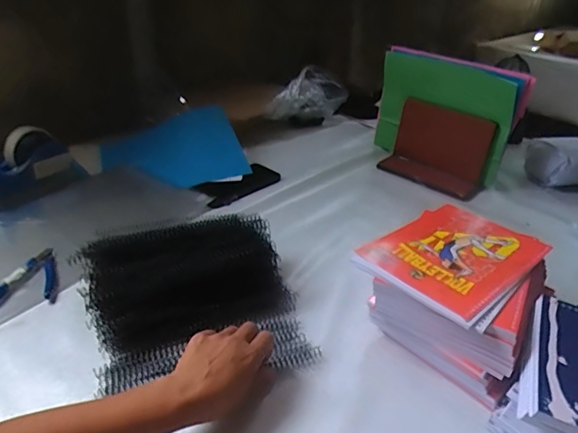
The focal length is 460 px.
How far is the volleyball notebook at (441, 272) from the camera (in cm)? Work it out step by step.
Edges: (354, 260), (551, 247)
True size ≈ 23.0 cm
Size in the image = √((551 − 354)² + (260 − 247)²) = 197 px
Distance from the camera = focal length × true size ÷ size in the image = 460 × 23.0 ÷ 197 = 53.7 cm
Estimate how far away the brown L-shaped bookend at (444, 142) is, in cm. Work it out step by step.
Edges: (397, 132), (485, 165)
True size ≈ 18.8 cm
Size in the image = √((485 − 397)² + (165 − 132)²) = 94 px
Distance from the camera = focal length × true size ÷ size in the image = 460 × 18.8 ÷ 94 = 92.0 cm
